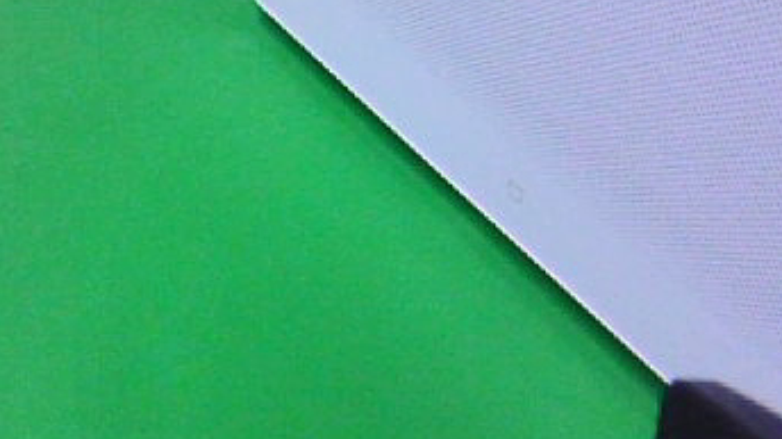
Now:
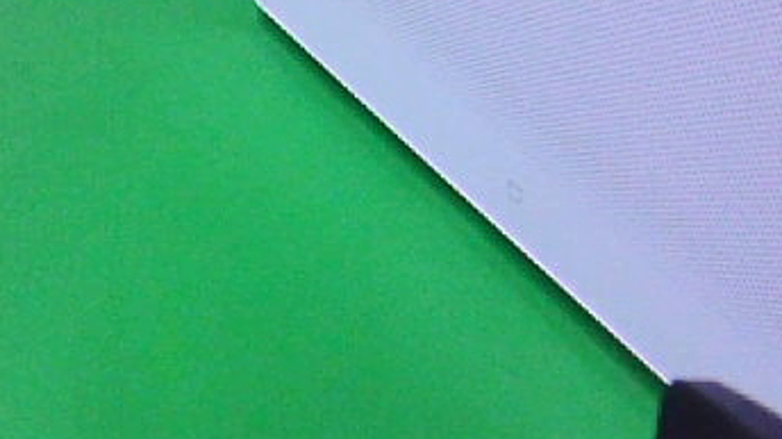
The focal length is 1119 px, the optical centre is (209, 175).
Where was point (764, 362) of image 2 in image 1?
[766, 363]
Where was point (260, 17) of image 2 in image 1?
[261, 17]
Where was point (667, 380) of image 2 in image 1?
[667, 381]
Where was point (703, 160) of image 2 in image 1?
[704, 160]
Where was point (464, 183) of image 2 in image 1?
[465, 183]
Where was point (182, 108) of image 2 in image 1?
[182, 107]
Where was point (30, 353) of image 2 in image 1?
[29, 354]
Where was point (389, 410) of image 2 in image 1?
[389, 411]
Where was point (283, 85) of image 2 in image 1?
[282, 84]
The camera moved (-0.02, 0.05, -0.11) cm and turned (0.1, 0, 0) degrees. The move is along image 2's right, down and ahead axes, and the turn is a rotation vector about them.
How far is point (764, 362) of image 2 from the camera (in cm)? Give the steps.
Match in image 1: (766, 363)
Lens distortion: small
Without the rotation = (766, 363) rotated by (-0.1, 0, 0) degrees = (766, 365)
Disparity in y = 365 - 362 = 3 px, too small to triangulate
Depth ≈ 34.4 cm
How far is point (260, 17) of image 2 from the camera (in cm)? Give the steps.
Match in image 1: (261, 17)
Lens distortion: small
Without the rotation = (261, 17) rotated by (-0.1, 0, 0) degrees = (261, 19)
Disparity in y = 19 - 17 = 2 px, too small to triangulate
Depth ≈ 56.5 cm
